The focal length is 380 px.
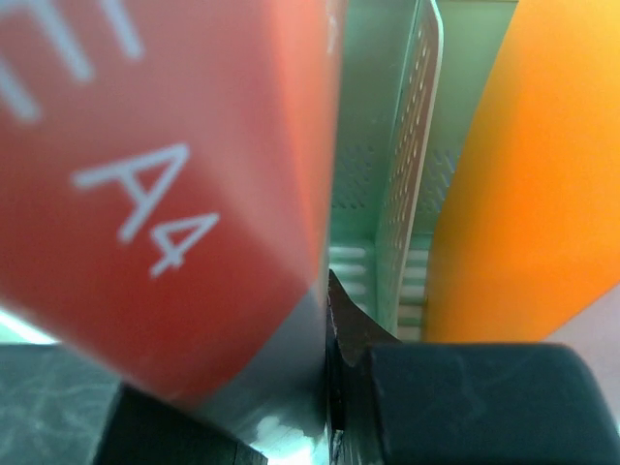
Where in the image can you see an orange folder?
[523, 194]

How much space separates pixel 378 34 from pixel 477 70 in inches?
2.93

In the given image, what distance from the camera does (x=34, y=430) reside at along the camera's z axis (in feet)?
0.10

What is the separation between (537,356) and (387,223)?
307 mm

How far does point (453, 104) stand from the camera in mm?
285

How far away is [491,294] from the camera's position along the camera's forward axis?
0.22 meters

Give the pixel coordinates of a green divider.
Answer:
(407, 194)

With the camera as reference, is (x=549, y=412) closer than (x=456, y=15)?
Yes

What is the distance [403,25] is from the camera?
0.24m

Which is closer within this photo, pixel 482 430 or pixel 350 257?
pixel 482 430

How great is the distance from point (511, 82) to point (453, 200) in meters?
0.12

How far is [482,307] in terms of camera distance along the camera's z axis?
9.22 inches

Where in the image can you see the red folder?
(166, 194)

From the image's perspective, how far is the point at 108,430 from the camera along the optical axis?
30 mm

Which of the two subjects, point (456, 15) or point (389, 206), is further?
point (389, 206)

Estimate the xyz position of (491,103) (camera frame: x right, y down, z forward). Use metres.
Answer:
(0.121, -0.088, 0.262)

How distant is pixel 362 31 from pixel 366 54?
0.02 meters

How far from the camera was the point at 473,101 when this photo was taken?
0.926 feet

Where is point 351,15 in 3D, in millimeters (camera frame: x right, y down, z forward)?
(21, -136, 240)

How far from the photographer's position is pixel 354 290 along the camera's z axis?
0.40 m
